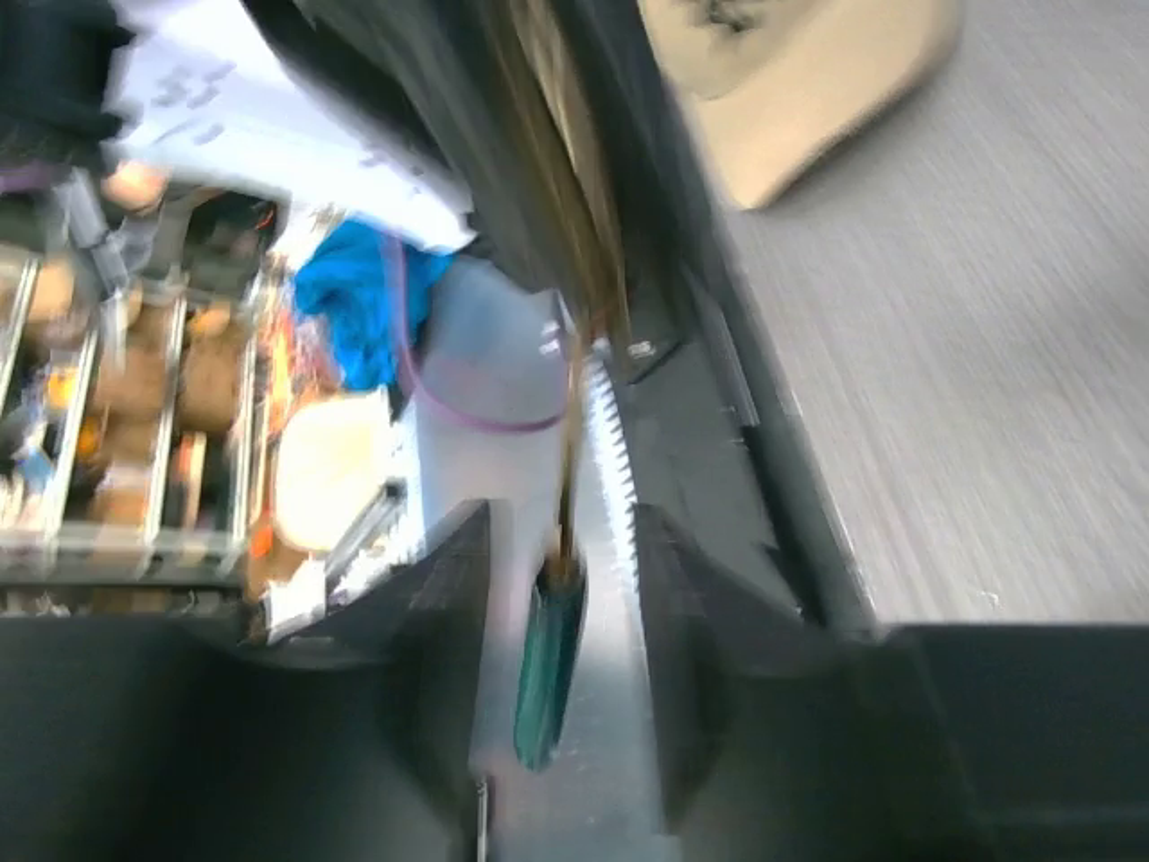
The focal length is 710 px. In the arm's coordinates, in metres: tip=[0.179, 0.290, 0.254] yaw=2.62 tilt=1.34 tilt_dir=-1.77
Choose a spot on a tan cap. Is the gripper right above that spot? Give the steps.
Tan cap: at (776, 76)
Spot straight below the gripper: (1046, 580)
Error right in the picture ≈ -0.071 m
Error up in the picture ≈ 0.287 m
Picture right, in the arm's axes = (cos(yaw), sin(yaw)) = (cos(2.62), sin(2.62)) = (-0.867, 0.498)
Picture up, in the arm's axes = (-sin(yaw), cos(yaw)) = (-0.498, -0.867)
Move = error right * picture right + error up * picture up = -0.071 * (-0.867, 0.498) + 0.287 * (-0.498, -0.867) = (-0.081, -0.284) m
Goal = tip + move = (0.179, 0.290) + (-0.081, -0.284) = (0.098, 0.006) m
Distance to move = sqrt((-0.081)^2 + (-0.284)^2) = 0.295 m
Lined up (within 0.02 m)? 0.295 >= 0.02, so no
